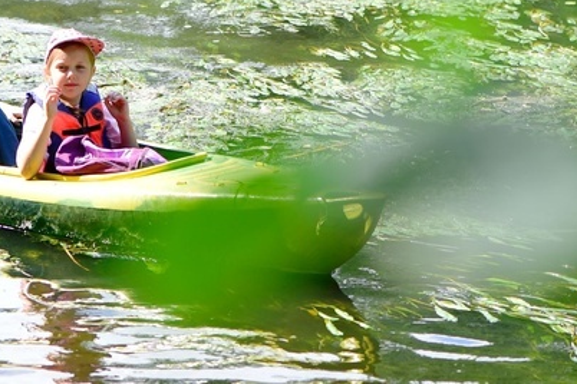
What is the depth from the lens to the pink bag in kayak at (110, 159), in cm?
932.8
